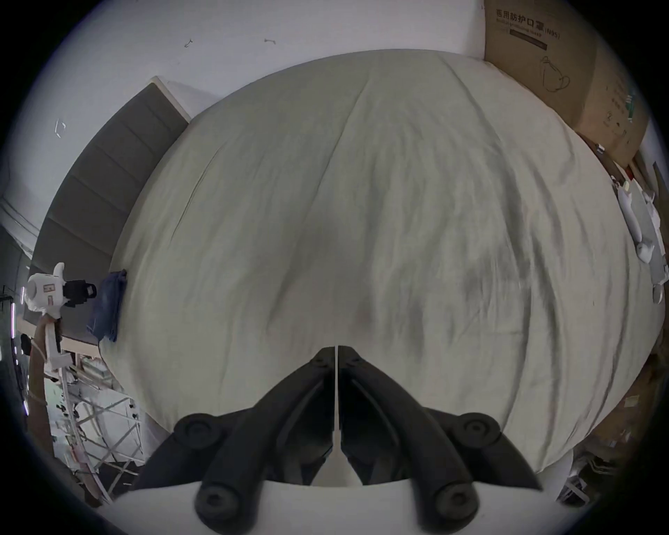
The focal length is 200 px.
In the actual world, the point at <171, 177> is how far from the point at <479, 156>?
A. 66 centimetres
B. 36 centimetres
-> A
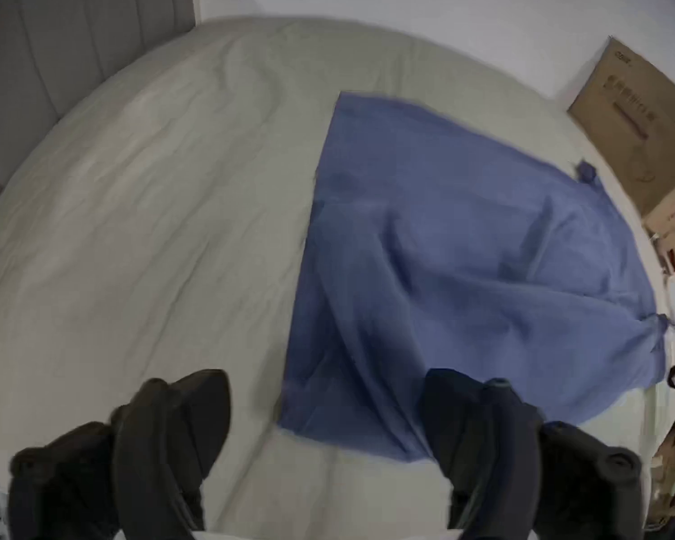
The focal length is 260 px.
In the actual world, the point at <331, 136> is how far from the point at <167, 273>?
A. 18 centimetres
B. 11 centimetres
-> A
